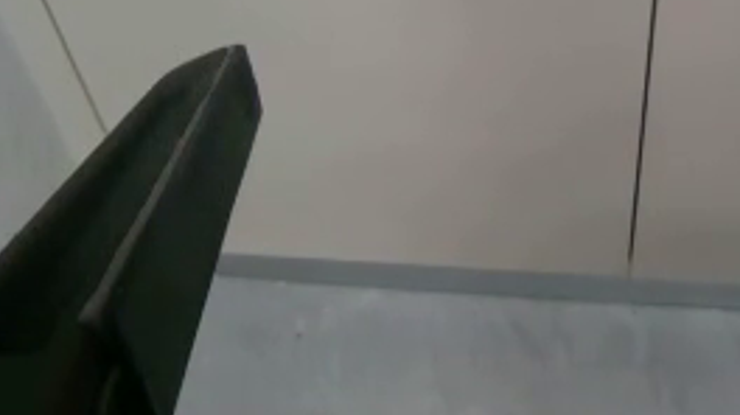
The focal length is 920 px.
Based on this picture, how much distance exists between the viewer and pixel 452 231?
2.366 ft

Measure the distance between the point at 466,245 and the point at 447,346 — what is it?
12.8cm

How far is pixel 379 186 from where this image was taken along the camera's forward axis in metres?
0.698

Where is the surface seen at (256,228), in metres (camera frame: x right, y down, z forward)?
(-0.088, 0.015, 0.764)

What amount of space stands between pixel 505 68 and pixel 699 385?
0.361m

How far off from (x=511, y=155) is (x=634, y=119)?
9.5 centimetres

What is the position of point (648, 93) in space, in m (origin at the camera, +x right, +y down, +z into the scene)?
(0.183, -0.074, 0.572)

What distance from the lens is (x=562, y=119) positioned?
1.989 ft

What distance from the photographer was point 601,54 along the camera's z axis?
21.89 inches

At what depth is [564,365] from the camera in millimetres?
791

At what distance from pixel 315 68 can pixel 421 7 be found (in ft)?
0.312

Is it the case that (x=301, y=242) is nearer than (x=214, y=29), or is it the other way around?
(x=214, y=29)

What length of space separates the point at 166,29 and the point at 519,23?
0.235 metres

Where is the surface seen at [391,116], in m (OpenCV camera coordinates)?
(0.016, -0.064, 0.638)

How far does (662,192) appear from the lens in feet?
2.096

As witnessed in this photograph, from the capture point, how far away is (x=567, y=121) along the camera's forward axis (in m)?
0.607

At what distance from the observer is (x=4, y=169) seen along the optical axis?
66.1 cm

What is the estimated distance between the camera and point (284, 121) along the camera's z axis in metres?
0.666

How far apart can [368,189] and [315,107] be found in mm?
88
